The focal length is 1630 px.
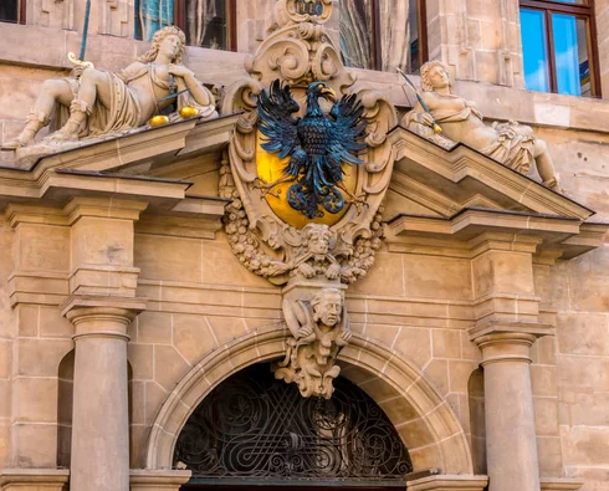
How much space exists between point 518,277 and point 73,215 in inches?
148

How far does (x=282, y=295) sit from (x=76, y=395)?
2025 millimetres

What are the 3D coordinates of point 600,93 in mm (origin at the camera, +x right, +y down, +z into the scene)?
(2790, -1427, 15326)

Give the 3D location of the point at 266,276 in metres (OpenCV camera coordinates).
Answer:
(-0.30, 0.25, 12.88)

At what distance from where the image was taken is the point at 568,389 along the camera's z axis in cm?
1381

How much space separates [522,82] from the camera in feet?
48.0

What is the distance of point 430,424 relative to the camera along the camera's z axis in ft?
43.3

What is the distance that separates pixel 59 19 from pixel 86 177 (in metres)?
1.84

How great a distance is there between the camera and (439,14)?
14528 millimetres

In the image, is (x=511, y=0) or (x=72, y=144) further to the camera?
(x=511, y=0)

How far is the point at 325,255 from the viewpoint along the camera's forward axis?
504 inches

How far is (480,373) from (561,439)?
0.88 m

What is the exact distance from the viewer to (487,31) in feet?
47.9

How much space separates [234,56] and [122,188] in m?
2.13

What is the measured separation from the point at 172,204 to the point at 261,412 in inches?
81.5

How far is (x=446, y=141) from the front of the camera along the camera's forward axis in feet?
43.9

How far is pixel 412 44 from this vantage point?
48.5ft

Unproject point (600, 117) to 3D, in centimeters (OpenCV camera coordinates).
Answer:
(268, -116, 1475)

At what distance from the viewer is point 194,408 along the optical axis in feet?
40.9
